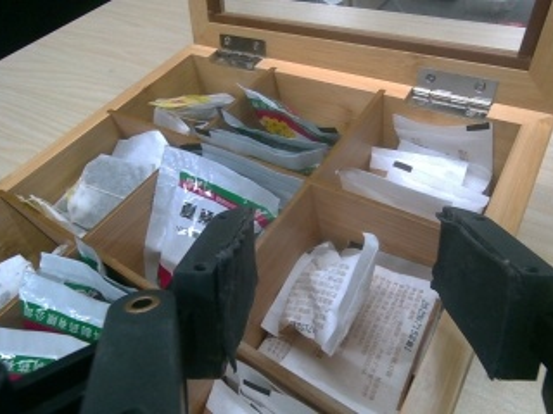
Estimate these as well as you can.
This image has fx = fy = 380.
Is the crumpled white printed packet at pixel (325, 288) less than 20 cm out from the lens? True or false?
true
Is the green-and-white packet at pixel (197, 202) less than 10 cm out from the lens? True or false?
false
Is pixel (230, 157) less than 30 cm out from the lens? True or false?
true
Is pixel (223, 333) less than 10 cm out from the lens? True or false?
true
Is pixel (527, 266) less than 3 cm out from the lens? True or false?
false
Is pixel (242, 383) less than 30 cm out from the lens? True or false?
true
